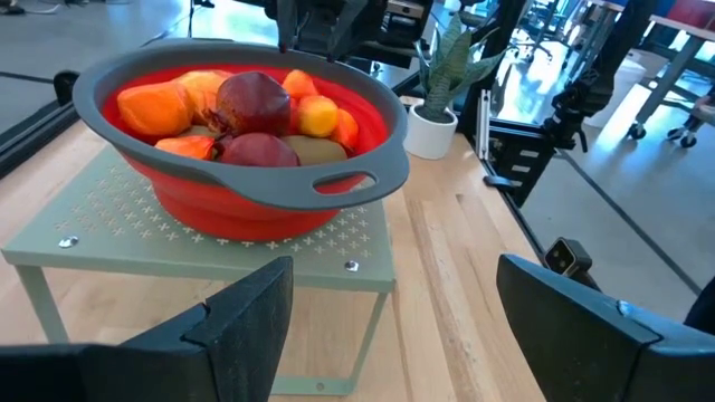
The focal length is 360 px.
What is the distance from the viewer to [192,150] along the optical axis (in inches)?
7.99

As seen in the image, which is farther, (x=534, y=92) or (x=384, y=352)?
(x=534, y=92)

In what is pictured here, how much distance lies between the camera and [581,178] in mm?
2769

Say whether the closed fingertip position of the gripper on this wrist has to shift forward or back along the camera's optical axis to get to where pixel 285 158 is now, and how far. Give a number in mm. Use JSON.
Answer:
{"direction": "forward", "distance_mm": 92}

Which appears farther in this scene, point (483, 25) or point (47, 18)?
point (47, 18)

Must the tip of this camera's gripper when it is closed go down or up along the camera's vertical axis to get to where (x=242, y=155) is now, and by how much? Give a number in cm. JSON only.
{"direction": "up", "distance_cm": 4.6}

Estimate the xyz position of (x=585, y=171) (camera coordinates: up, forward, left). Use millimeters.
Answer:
(270, 2893, -1821)

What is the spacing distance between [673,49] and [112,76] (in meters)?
4.649

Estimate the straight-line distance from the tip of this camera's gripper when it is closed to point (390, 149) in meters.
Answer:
0.109

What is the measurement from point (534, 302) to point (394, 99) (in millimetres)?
207

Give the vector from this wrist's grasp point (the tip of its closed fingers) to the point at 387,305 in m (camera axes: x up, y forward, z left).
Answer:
(-0.095, 0.299, -0.020)

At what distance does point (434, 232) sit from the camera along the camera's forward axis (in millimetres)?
526

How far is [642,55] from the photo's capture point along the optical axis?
136.58 inches

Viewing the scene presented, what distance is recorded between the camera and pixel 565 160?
2.969 meters

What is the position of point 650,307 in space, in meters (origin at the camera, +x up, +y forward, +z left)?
(-0.512, 1.779, -1.446)

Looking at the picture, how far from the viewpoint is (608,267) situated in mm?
1976

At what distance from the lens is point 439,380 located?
1.149 ft

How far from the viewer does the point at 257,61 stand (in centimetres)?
31.1

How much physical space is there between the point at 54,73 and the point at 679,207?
15.310 feet

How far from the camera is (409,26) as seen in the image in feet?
1.139

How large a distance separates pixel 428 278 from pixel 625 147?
3.942 metres

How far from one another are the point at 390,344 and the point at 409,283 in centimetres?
8.9

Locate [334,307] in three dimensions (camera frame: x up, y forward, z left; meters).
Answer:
(-0.112, 0.394, 0.028)

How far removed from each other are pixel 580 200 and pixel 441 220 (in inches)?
94.69

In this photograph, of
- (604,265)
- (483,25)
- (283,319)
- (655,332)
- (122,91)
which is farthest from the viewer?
(604,265)

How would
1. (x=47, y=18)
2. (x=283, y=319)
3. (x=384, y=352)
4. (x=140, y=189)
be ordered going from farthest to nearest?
1. (x=47, y=18)
2. (x=384, y=352)
3. (x=140, y=189)
4. (x=283, y=319)

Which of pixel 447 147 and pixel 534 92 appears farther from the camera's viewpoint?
pixel 534 92
